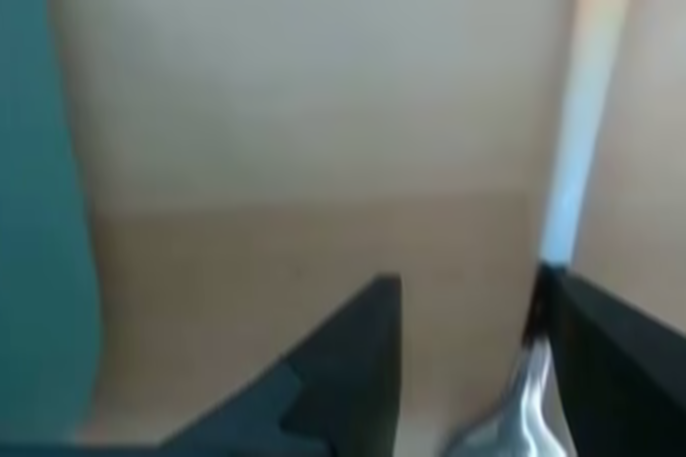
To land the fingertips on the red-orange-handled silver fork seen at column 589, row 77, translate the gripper 2 cm right, 3 cm up and 2 cm forward.
